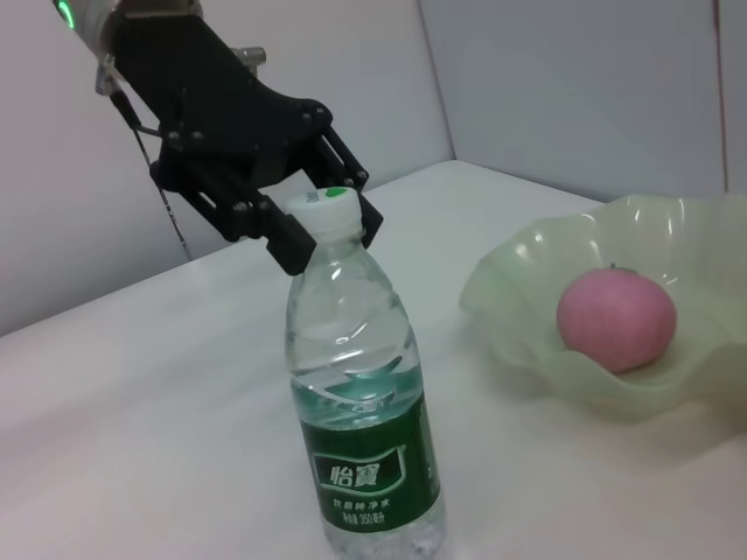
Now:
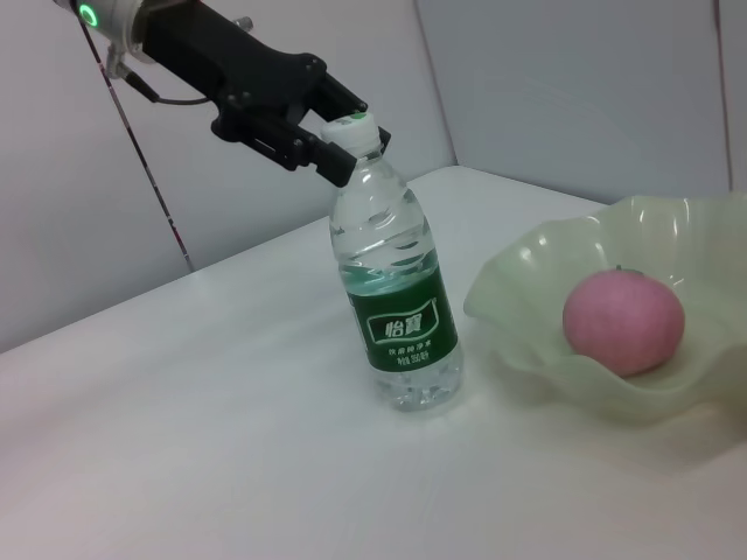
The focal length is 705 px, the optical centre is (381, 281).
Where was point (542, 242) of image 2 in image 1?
[538, 238]
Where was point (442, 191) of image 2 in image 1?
[440, 186]
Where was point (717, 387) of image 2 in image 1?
[707, 385]
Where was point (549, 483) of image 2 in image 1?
[540, 477]
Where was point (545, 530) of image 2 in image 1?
[535, 522]
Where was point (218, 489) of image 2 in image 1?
[213, 477]
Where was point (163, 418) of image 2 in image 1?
[159, 406]
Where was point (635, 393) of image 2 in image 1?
[627, 390]
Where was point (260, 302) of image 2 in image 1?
[257, 293]
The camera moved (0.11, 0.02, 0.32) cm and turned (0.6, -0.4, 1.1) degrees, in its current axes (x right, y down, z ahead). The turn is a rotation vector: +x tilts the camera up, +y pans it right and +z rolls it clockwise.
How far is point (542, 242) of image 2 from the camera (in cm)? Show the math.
Match in image 1: (538, 238)
Lens distortion: small
With the camera's turn undone = (538, 238) rotated by (-0.6, 0.4, -1.1) degrees = (542, 242)
Shift in x = 542 - 542 = 0 px, too small to triangulate
Depth ≈ 51.1 cm
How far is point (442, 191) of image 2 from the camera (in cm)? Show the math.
Match in image 1: (440, 186)
Lens distortion: small
With the camera's turn undone = (440, 186) rotated by (-0.6, 0.4, -1.1) degrees = (443, 192)
Shift in x = 443 - 442 = 1 px, too small to triangulate
Depth ≈ 82.3 cm
